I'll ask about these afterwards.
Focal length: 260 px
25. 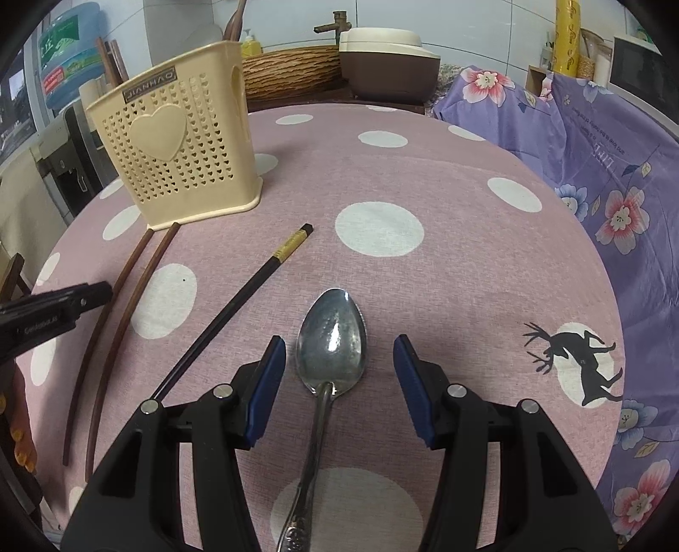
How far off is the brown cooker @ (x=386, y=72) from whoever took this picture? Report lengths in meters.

0.423

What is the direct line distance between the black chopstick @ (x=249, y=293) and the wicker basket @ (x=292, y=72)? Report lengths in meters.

0.623

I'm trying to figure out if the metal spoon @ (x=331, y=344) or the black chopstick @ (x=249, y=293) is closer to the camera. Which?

metal spoon

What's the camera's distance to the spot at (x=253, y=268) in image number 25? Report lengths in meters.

0.182

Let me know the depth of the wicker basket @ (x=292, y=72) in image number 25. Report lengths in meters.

0.503

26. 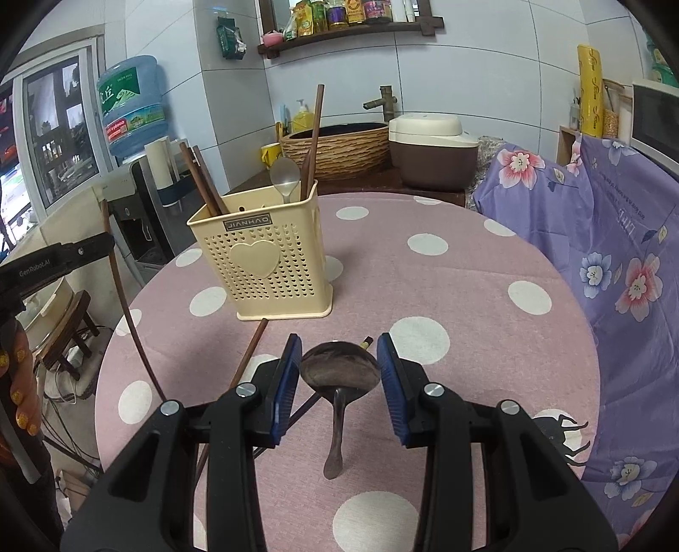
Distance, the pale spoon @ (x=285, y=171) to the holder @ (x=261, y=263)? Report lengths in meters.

0.106

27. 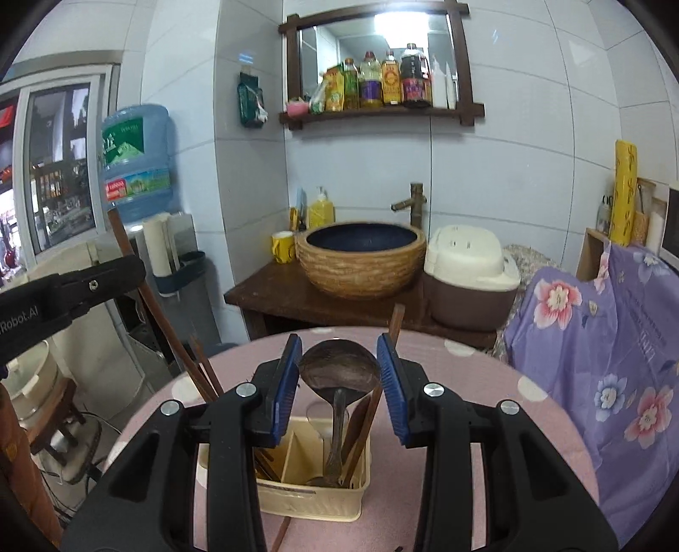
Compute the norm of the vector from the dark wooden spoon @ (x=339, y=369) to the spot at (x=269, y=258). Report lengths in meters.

0.946

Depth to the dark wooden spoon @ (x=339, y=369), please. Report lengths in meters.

0.106

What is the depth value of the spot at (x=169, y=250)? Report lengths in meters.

0.632

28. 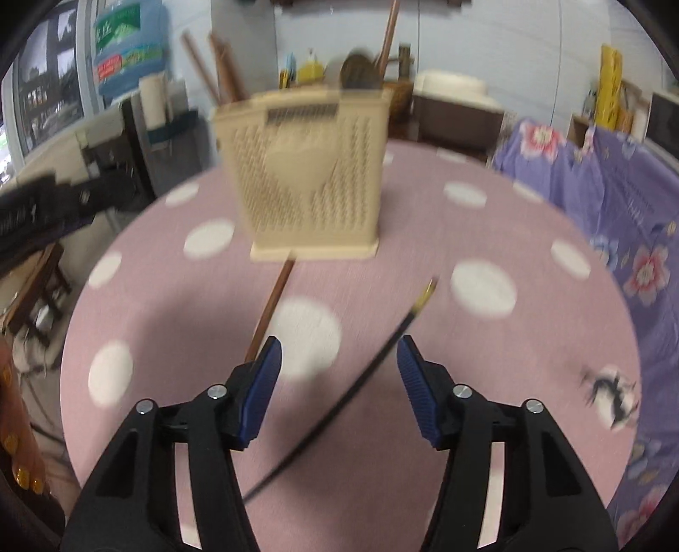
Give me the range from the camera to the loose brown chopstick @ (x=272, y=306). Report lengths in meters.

0.218

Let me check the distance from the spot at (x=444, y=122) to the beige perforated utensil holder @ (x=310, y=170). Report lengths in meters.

0.475

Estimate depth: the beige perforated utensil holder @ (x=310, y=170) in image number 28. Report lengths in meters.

0.198

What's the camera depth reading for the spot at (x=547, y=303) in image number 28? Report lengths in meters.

0.205

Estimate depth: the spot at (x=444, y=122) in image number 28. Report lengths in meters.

0.490

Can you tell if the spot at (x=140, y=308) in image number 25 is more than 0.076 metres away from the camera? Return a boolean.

True

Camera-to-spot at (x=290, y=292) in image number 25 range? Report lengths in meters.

0.167

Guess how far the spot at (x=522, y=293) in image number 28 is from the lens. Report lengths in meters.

0.218

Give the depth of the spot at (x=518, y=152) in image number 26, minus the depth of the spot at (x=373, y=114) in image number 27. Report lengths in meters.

-0.293

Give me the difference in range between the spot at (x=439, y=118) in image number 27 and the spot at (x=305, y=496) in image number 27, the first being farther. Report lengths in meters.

0.606

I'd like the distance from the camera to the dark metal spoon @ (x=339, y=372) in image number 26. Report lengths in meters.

0.105

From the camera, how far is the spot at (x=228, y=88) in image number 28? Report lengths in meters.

0.179

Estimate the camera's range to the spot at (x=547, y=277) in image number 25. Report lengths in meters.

0.163

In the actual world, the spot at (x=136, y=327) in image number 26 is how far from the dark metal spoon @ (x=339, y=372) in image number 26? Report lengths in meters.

0.437

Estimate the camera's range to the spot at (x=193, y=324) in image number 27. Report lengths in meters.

0.853

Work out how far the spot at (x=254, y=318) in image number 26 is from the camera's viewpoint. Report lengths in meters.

0.336

